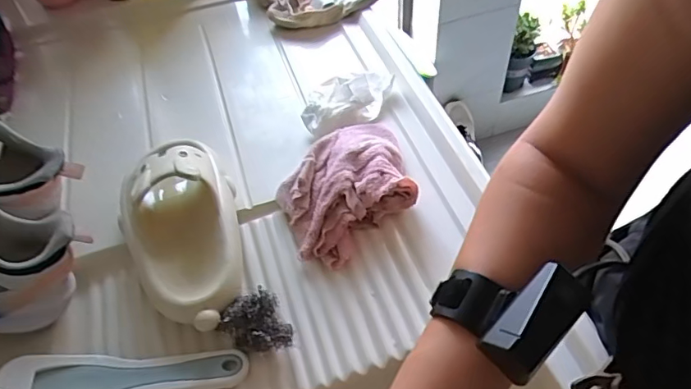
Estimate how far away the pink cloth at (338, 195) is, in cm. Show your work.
Edge pixels: (292, 232), (397, 142)
Real size: about 14.4 cm
Size in pixels = sqrt((397 - 292)^2 + (232 - 142)^2) = 138 px
Focal length: about 510 px
Depth = focal length * real size / size in pixels = 510 * 14.4 / 138 = 53.2 cm
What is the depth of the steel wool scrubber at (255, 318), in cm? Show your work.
Edge pixels: (216, 328), (292, 328)
Real size: about 6.7 cm
Size in pixels = 292 - 216 = 76 px
Depth = focal length * real size / size in pixels = 510 * 6.7 / 76 = 45.0 cm
